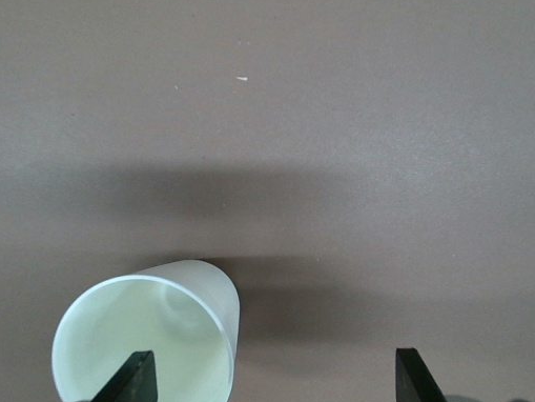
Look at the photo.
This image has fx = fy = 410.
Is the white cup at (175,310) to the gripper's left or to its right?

Left.

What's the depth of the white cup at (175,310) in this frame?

Roughly 248mm.

